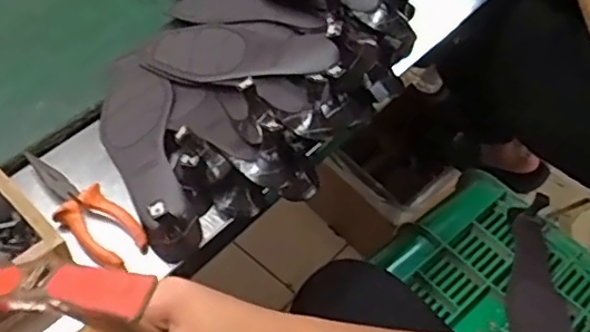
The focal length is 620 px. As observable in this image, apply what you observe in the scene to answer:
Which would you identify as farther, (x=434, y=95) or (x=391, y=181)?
(x=391, y=181)

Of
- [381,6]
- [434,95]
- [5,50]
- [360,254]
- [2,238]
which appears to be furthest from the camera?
[360,254]

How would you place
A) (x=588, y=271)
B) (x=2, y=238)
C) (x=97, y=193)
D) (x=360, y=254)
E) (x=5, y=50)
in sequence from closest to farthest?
1. (x=2, y=238)
2. (x=97, y=193)
3. (x=5, y=50)
4. (x=588, y=271)
5. (x=360, y=254)

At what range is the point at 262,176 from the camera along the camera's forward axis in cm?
57.1

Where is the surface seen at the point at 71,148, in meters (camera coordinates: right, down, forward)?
(-0.238, -0.018, 0.665)

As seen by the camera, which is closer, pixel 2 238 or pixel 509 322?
pixel 2 238

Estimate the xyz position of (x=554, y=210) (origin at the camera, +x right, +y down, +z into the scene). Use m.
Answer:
(0.595, 0.101, 1.427)

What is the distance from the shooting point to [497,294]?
82.2 cm

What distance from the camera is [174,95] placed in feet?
2.163

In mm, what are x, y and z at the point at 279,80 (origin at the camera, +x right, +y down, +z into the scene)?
(-15, -88, 642)

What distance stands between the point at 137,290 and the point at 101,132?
1.350 feet

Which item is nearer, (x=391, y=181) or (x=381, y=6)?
(x=381, y=6)

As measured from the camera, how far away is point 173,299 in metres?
0.371

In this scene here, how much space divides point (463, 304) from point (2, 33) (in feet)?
2.264

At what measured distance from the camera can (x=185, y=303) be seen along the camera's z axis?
371 millimetres

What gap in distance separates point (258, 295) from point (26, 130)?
861 millimetres

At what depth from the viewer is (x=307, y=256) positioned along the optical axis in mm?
1505

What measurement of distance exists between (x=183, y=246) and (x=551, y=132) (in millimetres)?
560

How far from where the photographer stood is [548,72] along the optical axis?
79.6 cm

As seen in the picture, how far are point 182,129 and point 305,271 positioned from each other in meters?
0.956

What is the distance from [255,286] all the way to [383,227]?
13.18 inches

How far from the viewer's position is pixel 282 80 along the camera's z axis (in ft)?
2.107

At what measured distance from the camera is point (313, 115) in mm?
575
